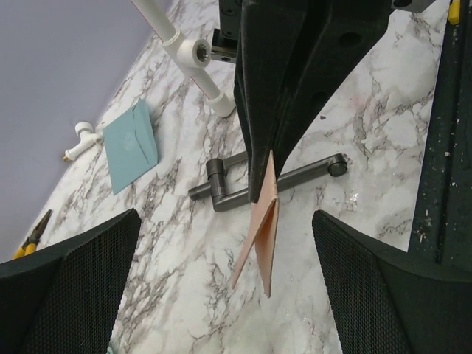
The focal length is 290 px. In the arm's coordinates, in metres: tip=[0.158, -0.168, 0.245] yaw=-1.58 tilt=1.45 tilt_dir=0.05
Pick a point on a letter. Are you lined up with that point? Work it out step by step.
Letter: at (262, 236)
Where the gripper would land, going straight down: (251, 238)
Error right in the picture ≈ 0.011 m
Error up in the picture ≈ -0.003 m
Picture right, in the arm's axes = (cos(yaw), sin(yaw)) = (cos(-1.58), sin(-1.58)) = (-0.009, -1.000)
Picture up, in the arm's axes = (-sin(yaw), cos(yaw)) = (1.000, -0.009)
Move = error right × picture right + error up × picture up = 0.011 × (-0.009, -1.000) + (-0.003) × (1.000, -0.009) = (-0.003, -0.011) m
New position = tip + move = (0.158, -0.168) + (-0.003, -0.011) = (0.155, -0.179) m
Distance to move = √((-0.003)² + (-0.011)²) = 0.011 m
Lined up (within 0.02 m)? 0.011 < 0.02, so yes
